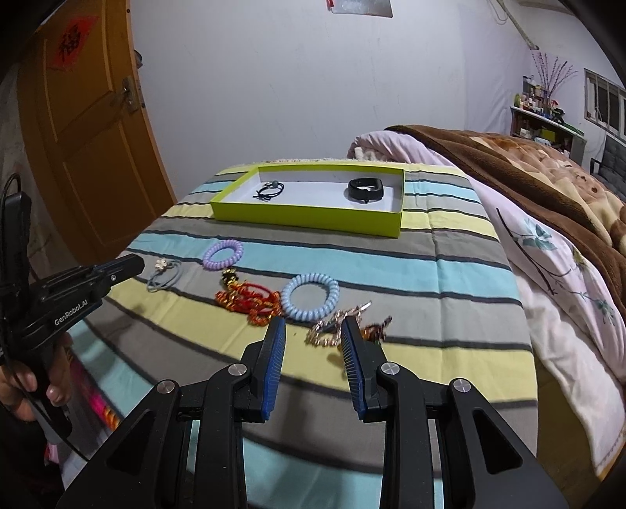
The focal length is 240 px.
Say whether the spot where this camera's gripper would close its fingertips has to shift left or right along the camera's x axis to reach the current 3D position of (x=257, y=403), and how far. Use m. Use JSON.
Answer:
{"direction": "left", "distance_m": 0.019}

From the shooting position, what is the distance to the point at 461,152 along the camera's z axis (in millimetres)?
539

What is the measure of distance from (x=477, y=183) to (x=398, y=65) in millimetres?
1214

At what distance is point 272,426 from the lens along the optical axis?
0.14m

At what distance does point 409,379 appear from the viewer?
7.1cm

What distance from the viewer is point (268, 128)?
120.7cm

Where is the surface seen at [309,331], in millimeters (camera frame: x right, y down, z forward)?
(-2, 57, 196)

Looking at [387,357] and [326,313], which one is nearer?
[387,357]

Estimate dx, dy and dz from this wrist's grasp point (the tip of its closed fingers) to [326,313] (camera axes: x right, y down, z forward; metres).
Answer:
(0.012, 0.007, 0.076)

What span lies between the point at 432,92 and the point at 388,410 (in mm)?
1835

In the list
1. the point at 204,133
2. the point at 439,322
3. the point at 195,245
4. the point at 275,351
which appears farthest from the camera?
the point at 204,133

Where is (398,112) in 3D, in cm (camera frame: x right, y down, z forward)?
(56.4, -97.7, 126.3)

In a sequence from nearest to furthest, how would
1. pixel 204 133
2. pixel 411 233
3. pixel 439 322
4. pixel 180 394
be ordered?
pixel 180 394, pixel 439 322, pixel 411 233, pixel 204 133

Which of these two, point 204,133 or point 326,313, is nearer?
point 326,313

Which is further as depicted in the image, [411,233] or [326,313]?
[411,233]

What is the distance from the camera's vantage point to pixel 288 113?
1.17 metres

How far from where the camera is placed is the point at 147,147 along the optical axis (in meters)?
0.81

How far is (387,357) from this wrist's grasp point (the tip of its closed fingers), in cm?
7.8

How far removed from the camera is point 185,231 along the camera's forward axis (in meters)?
0.35

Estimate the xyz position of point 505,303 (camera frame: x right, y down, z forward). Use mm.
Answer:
(189, 39, 176)

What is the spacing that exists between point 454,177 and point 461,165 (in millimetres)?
213

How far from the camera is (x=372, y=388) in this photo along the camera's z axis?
7.3 centimetres

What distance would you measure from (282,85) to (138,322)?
1340mm

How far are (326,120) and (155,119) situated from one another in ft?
3.33

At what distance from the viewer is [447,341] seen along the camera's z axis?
166 millimetres

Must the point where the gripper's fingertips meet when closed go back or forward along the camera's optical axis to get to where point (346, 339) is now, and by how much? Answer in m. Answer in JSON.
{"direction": "back", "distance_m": 0.023}

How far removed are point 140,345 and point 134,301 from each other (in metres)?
0.08
